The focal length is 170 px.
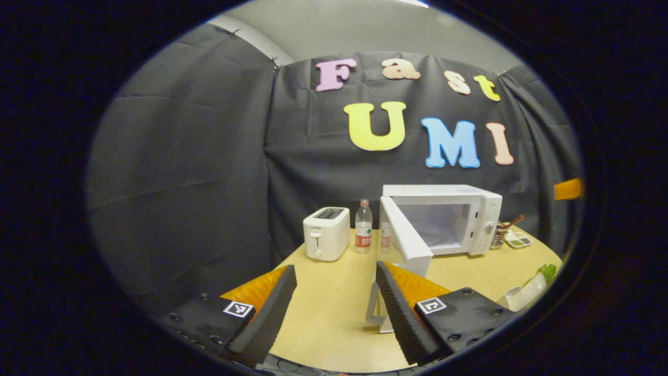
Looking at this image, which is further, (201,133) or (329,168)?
(329,168)

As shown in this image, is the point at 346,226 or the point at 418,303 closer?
the point at 418,303

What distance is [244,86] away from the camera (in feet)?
2.346

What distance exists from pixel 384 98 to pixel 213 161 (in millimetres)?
992

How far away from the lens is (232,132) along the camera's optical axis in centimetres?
70.0

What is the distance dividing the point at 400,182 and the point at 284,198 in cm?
66.2

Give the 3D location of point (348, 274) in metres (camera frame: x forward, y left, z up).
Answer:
(0.481, -0.049, -0.312)

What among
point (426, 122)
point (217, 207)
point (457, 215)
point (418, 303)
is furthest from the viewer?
point (426, 122)

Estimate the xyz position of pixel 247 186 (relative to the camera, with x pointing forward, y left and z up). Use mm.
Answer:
(803, 458, 26)

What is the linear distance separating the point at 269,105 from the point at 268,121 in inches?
5.68

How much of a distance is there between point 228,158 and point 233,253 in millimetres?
532

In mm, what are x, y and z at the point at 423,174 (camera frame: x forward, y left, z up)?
(792, -476, 101)

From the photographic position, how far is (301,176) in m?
0.909

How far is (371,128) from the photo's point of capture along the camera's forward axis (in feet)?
2.739

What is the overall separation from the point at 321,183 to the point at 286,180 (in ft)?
0.705

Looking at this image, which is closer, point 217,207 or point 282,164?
point 217,207

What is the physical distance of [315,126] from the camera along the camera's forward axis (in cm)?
90.3

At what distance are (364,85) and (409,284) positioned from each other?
1126 millimetres

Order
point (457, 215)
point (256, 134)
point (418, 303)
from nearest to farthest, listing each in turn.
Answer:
point (418, 303)
point (457, 215)
point (256, 134)

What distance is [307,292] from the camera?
39.3 centimetres

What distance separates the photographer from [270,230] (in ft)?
3.299

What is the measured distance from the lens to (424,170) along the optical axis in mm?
789

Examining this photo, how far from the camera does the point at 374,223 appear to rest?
2.819ft
